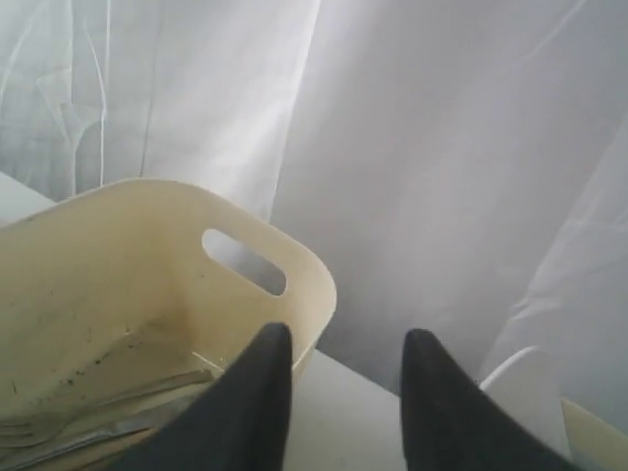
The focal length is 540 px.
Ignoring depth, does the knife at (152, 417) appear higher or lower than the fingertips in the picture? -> lower
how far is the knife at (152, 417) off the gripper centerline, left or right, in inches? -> left by 5.7
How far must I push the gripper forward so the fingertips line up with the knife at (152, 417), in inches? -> 9.2
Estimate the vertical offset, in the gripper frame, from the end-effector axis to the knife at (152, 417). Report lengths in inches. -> down by 8.2
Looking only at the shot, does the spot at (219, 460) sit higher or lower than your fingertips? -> lower
